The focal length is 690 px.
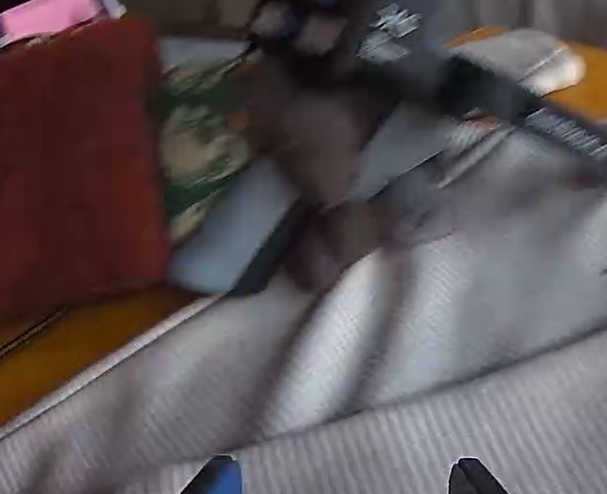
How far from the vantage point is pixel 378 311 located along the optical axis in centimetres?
25.3

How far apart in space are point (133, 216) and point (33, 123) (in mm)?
55

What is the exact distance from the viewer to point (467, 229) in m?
0.282

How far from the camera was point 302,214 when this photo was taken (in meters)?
0.281

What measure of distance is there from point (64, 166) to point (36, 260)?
0.134ft

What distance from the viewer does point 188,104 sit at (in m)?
0.261

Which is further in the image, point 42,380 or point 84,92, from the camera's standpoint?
point 42,380

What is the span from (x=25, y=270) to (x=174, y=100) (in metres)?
0.091

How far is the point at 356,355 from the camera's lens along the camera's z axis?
0.240 meters

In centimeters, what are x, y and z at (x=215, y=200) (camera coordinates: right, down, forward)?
(-3.5, -1.8, 26.8)

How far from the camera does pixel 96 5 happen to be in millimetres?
1178

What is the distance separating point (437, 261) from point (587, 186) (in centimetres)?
8.3

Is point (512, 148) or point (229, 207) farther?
point (512, 148)

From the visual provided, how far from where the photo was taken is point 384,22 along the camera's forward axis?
228mm

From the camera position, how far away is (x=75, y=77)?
0.840 feet

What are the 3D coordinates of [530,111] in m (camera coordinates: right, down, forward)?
(0.087, -0.054, 0.253)
